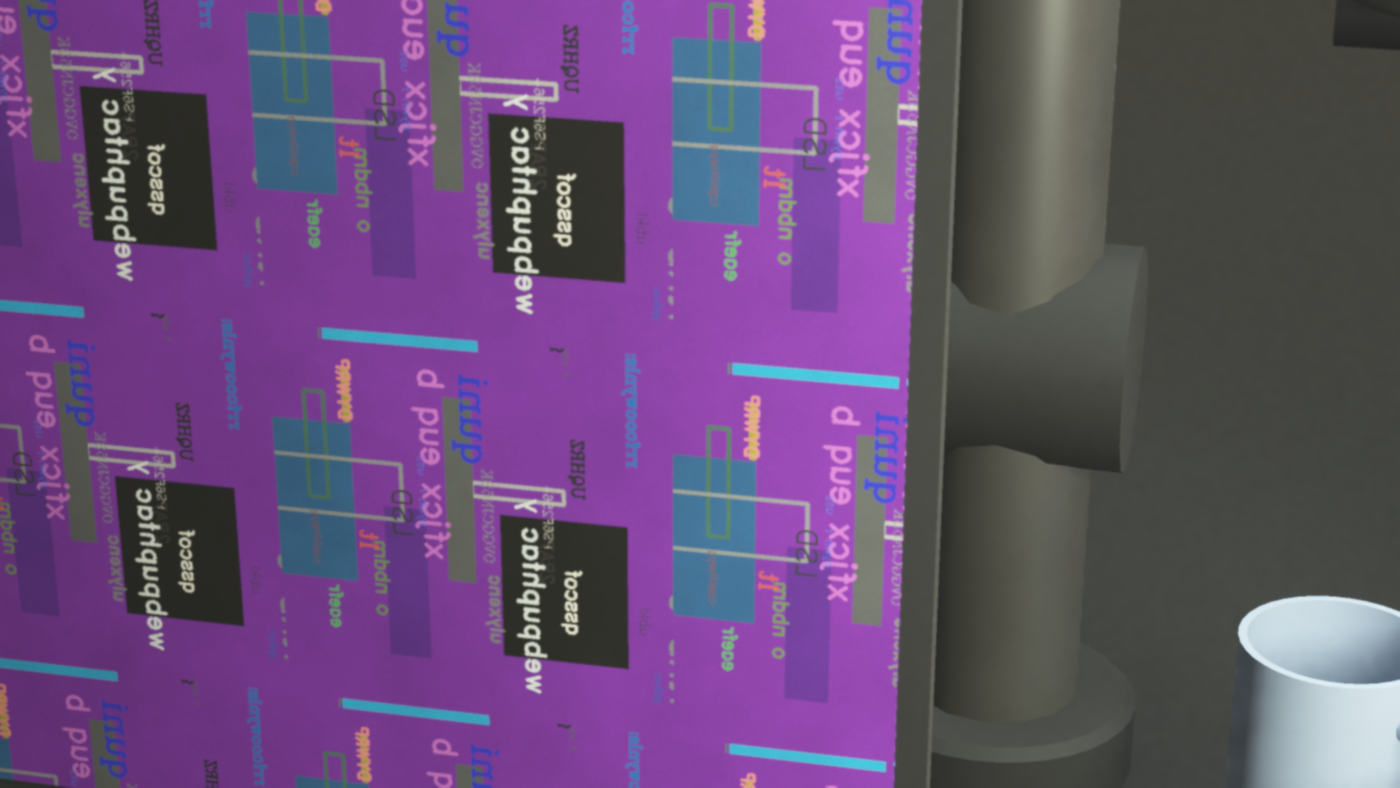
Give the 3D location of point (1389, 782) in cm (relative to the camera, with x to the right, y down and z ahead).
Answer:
(24.1, 13.6, 90.4)

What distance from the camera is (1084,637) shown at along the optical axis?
1.13 metres

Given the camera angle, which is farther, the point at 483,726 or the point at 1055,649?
the point at 1055,649

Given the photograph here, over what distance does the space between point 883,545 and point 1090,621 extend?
47.8 centimetres

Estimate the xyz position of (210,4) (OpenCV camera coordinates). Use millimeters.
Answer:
(-126, -101, 669)

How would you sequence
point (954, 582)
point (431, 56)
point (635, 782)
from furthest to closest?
point (954, 582) > point (635, 782) > point (431, 56)

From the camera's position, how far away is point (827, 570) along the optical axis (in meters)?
0.69

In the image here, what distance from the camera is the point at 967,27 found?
35.19 inches

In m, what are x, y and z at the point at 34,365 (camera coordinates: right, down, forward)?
(-0.185, -0.008, 0.721)

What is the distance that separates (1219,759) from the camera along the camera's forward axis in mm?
1029

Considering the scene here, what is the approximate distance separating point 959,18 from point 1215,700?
51.7cm

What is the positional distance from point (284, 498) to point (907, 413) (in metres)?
0.18

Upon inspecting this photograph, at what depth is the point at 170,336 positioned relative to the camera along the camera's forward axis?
0.71 metres

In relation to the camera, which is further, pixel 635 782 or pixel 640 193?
pixel 635 782

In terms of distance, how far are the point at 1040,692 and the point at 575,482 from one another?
0.34 m

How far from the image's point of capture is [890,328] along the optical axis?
660 millimetres

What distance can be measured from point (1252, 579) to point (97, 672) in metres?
0.60

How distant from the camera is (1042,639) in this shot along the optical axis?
38.43 inches

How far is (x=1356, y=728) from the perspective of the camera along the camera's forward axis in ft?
2.93

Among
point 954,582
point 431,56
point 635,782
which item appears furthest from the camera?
point 954,582

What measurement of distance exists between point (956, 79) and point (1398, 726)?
370 mm

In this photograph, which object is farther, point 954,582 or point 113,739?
point 954,582

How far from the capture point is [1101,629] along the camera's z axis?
1.13 meters
